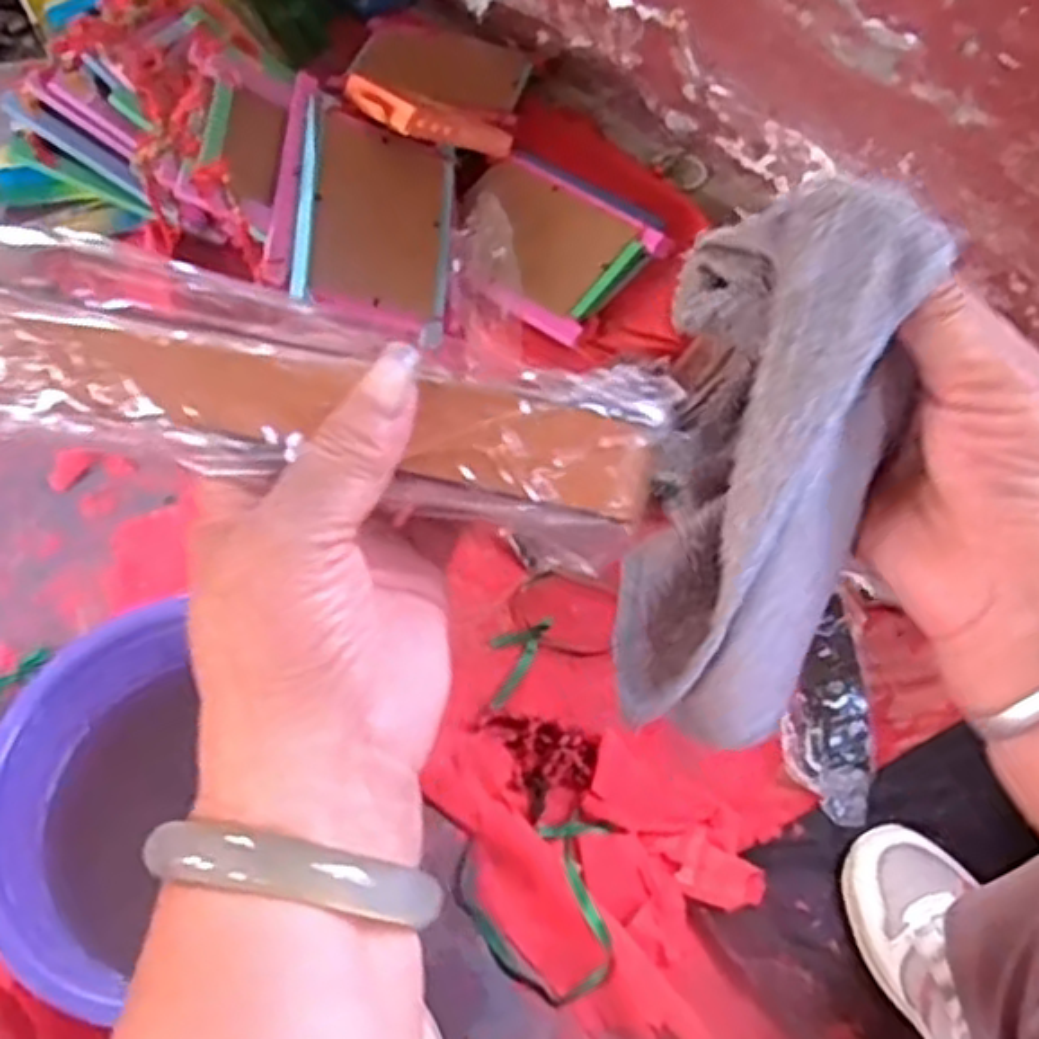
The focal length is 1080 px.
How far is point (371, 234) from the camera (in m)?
1.051
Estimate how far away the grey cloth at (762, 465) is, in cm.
30.5
